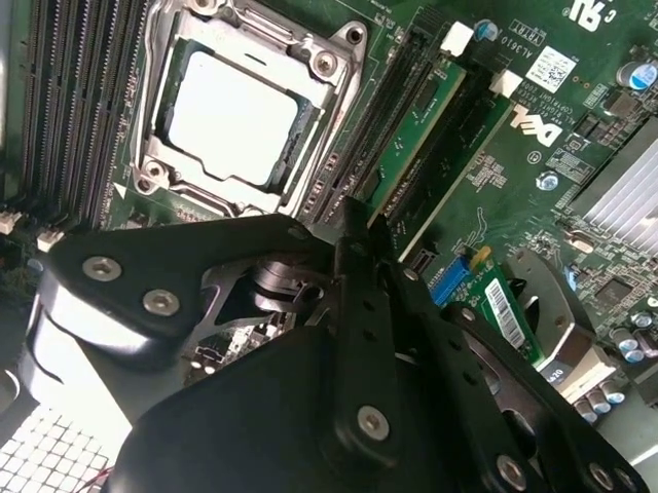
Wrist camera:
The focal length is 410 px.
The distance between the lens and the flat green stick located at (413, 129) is 0.148 metres.
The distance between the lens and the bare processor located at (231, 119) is 0.156 metres.
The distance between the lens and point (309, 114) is 0.154 metres.
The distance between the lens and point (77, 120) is 0.168 metres.
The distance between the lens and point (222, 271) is 0.094 metres.
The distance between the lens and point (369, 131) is 0.158 metres.
